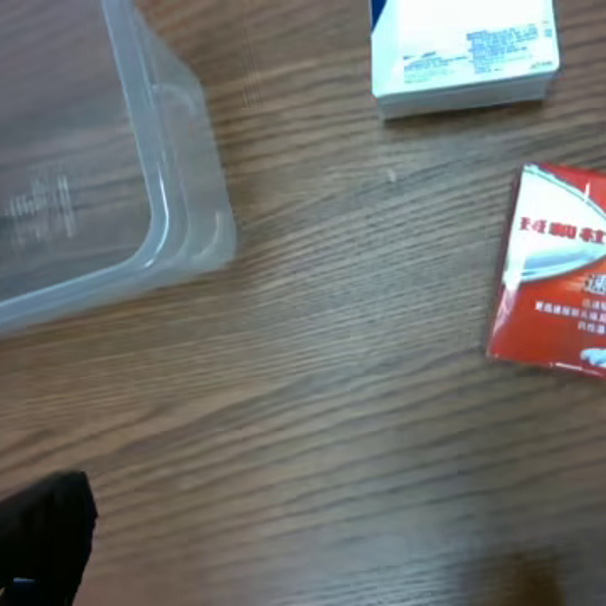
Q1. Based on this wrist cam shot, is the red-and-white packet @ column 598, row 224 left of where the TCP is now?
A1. no

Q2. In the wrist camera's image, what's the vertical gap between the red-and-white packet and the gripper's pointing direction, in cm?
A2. up by 0.4

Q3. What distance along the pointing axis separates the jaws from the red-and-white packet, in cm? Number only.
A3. 15.6

